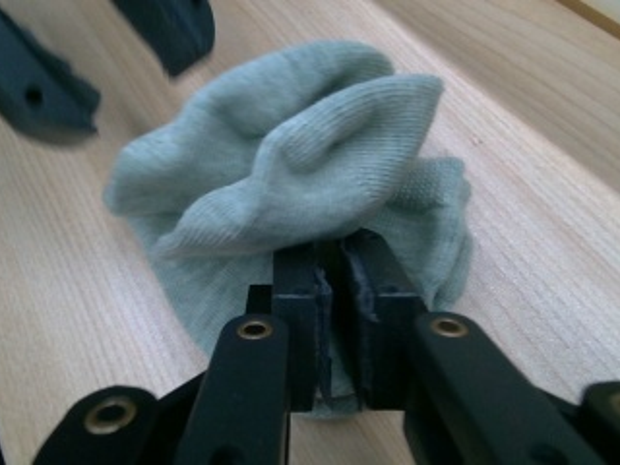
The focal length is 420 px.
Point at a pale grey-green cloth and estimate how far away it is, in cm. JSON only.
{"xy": [283, 165], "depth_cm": 7.8}
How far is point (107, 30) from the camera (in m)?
0.17
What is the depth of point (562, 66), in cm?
13.0
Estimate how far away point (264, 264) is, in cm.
9.3
